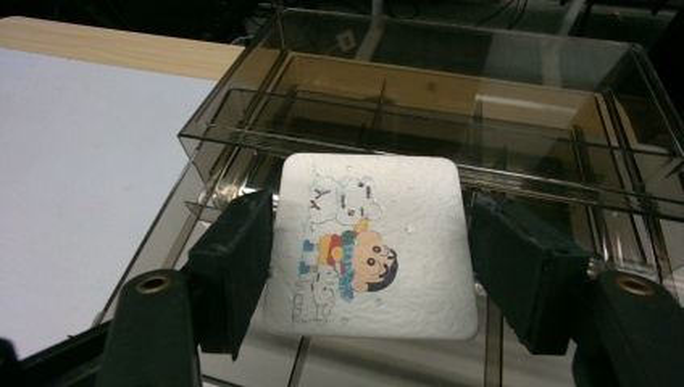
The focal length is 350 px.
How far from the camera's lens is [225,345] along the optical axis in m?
0.067

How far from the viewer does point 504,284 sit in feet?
0.254

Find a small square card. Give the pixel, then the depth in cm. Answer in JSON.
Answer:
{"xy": [375, 242], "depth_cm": 9.1}

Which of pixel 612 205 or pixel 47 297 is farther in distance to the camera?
pixel 47 297

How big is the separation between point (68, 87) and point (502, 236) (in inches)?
17.28

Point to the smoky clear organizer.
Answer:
(450, 97)

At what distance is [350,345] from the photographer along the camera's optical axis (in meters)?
0.206

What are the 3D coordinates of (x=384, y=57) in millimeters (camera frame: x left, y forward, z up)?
(-30, 243, 94)

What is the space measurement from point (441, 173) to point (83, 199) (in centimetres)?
28.8

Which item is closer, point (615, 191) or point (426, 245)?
point (426, 245)

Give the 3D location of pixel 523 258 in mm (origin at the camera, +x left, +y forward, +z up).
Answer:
(-37, 71, -13)

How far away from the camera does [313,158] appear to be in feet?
0.331

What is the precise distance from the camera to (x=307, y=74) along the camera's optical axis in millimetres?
265

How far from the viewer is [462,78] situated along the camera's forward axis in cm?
24.1

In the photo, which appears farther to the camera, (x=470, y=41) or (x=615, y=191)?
(x=470, y=41)

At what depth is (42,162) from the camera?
0.973 feet

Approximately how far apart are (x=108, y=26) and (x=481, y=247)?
1535 millimetres

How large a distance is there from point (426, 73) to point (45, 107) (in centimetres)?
36.1

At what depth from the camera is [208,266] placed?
6.4 cm
